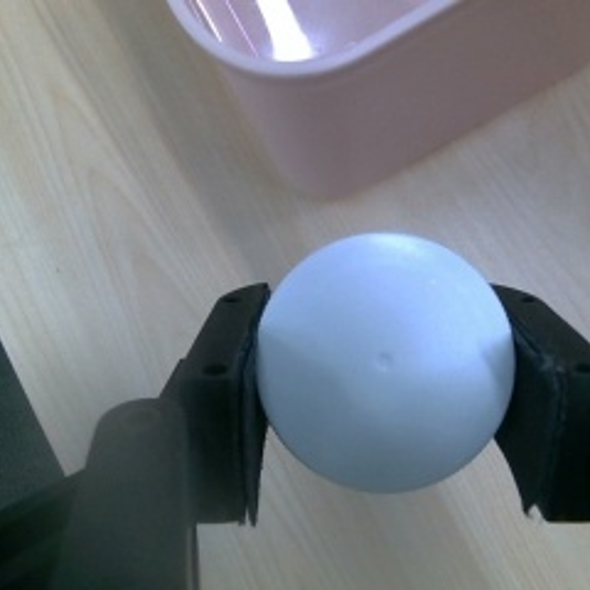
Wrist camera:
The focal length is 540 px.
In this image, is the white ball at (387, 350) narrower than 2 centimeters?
No
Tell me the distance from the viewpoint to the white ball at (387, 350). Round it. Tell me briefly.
In this image, the depth of the white ball at (387, 350) is roughly 8 centimeters.
